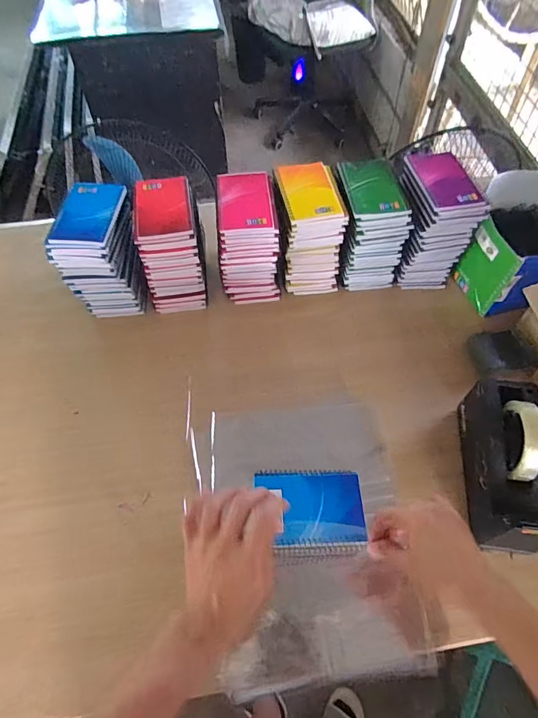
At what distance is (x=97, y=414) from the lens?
0.659 meters

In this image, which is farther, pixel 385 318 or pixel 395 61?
pixel 395 61

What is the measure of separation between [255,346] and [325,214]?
0.241 m

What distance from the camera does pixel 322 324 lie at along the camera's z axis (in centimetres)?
74.3

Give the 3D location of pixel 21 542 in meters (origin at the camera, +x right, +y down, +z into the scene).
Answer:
(-0.326, 0.242, 0.562)

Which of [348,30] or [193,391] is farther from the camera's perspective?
[348,30]

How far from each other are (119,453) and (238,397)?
0.632ft

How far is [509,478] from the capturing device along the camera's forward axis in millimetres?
529

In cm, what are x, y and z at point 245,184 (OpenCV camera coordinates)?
(-3.7, -28.2, 69.0)

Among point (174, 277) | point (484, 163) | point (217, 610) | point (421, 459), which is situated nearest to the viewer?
point (217, 610)

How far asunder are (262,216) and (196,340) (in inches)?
9.16

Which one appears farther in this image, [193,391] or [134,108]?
[134,108]

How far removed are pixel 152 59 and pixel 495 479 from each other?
2.137 metres

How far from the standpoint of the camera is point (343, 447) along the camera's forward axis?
62.0cm

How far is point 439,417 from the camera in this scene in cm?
64.5

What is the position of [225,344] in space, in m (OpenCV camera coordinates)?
(-0.075, -0.025, 0.727)

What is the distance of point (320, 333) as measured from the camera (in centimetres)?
73.3

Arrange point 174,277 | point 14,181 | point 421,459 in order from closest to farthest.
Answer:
1. point 421,459
2. point 174,277
3. point 14,181

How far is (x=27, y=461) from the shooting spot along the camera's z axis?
0.615 meters

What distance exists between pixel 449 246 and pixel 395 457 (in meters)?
0.375

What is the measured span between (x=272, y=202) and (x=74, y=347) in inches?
16.27

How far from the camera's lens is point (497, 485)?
53.1 cm

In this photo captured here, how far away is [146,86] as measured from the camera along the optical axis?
1932mm
